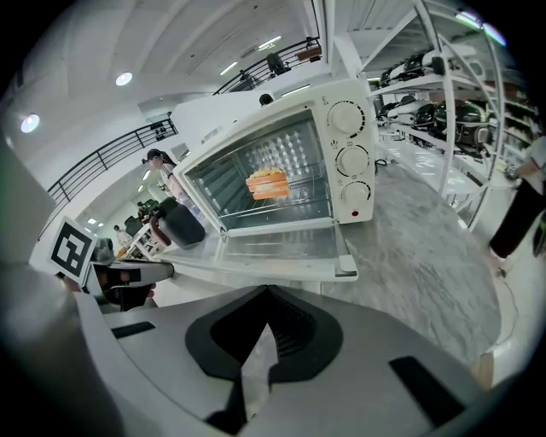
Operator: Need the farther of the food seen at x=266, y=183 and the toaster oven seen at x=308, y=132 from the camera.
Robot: the toaster oven
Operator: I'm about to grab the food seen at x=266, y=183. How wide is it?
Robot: approx. 7.1 cm
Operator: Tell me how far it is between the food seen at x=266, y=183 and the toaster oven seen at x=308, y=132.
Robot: approx. 23.9 cm
